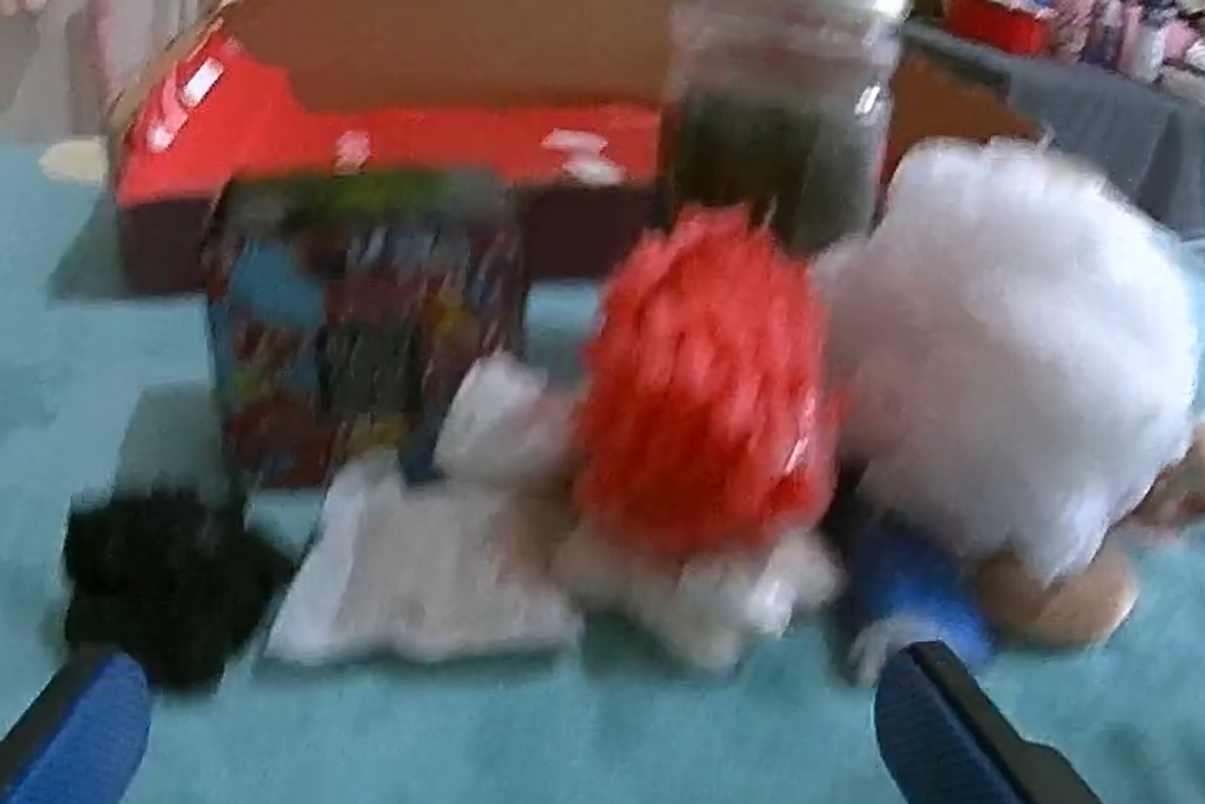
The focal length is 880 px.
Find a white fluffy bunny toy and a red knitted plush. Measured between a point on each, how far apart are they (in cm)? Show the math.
White fluffy bunny toy: at (1014, 355), depth: about 14.0 cm
Red knitted plush: at (703, 427), depth: about 13.6 cm
Gap across the image: about 6.2 cm
Depth gap = 14.0 - 13.6 = 0.4 cm
Total distance = sqrt(gap across the image^2 + depth gap^2) = sqrt(6.2^2 + 0.4^2) = 6.2 cm
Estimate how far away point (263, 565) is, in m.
0.155
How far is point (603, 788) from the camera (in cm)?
13.5
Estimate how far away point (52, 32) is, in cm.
119.4
